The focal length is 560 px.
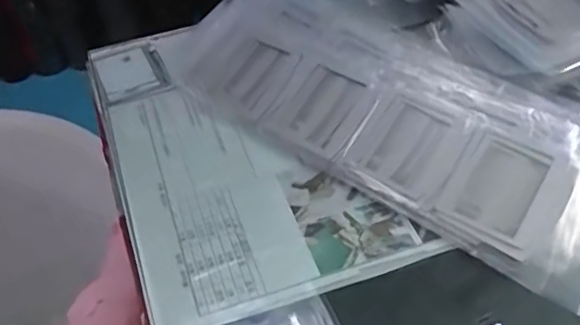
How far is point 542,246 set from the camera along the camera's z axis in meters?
0.35

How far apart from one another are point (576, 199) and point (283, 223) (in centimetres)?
18.2

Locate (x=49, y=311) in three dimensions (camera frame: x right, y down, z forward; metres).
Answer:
(-0.368, 0.228, 0.846)

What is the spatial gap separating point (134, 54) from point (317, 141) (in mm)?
205

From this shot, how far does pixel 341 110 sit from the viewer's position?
419mm

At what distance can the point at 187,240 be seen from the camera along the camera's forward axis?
366 millimetres

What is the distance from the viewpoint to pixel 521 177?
365mm

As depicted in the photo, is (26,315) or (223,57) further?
(26,315)

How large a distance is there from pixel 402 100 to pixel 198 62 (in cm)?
17.9

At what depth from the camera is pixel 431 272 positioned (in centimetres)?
35.2

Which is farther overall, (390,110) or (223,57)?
(223,57)

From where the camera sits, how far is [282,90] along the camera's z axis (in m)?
0.44

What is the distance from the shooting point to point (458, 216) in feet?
1.20

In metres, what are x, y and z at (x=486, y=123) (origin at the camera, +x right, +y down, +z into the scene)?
(0.133, -0.026, 0.390)

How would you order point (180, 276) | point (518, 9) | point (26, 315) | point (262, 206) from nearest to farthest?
point (180, 276)
point (262, 206)
point (518, 9)
point (26, 315)

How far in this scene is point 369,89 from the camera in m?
0.42

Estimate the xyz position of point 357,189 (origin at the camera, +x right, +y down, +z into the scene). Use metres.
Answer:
(0.047, 0.019, 0.396)

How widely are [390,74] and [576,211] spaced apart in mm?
160

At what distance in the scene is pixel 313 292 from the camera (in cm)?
34.2

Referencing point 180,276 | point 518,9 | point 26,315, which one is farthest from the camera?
point 26,315

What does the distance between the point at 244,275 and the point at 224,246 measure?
0.083 feet

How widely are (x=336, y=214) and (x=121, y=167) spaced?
0.535 ft

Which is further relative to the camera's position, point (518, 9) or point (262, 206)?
point (518, 9)
